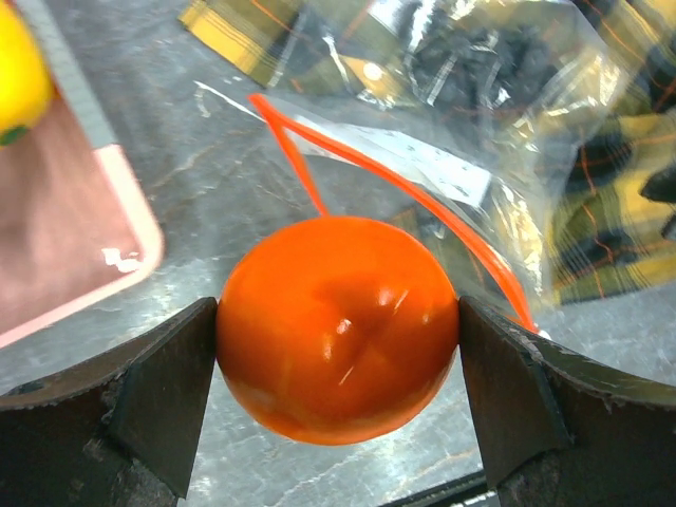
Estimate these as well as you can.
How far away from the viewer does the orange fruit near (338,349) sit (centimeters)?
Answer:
11.6 cm
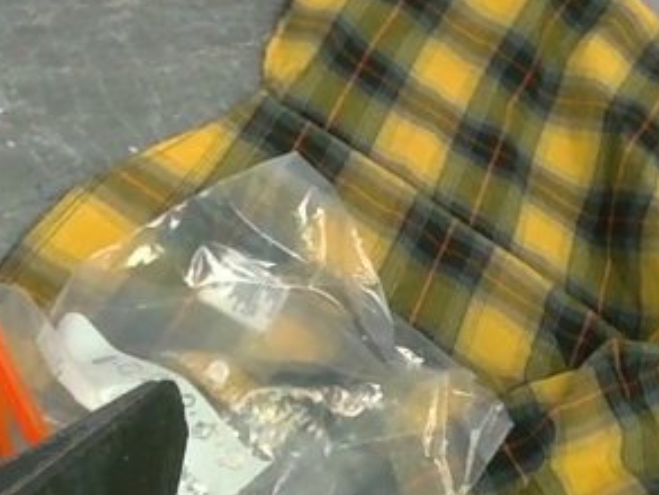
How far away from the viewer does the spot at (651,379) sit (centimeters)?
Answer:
62.9 cm
